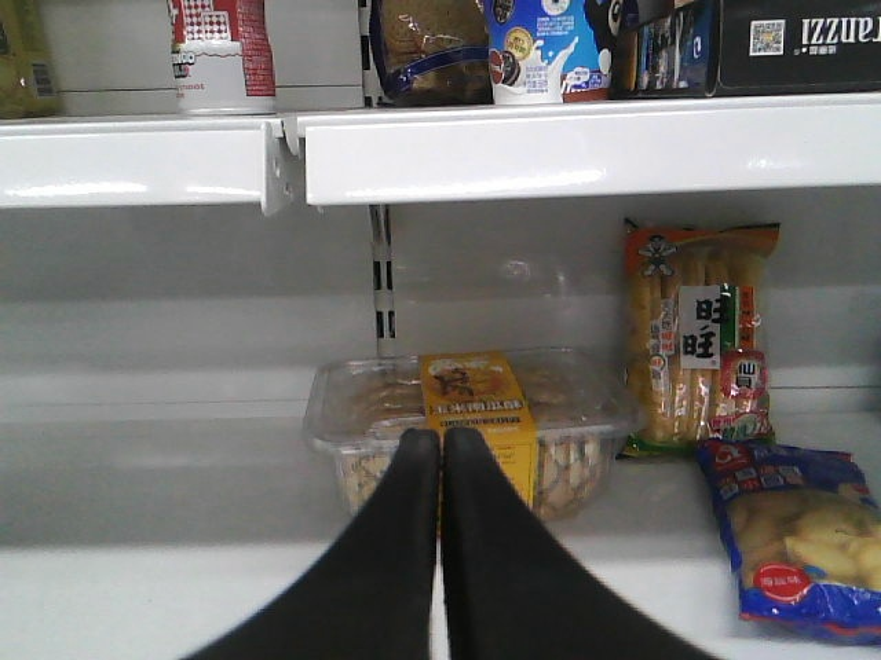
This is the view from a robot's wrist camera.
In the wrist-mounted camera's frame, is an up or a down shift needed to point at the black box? Shift up.
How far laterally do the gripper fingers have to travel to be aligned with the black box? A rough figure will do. Probably 0.11m right.
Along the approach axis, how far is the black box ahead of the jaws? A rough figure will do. 0.18m forward.
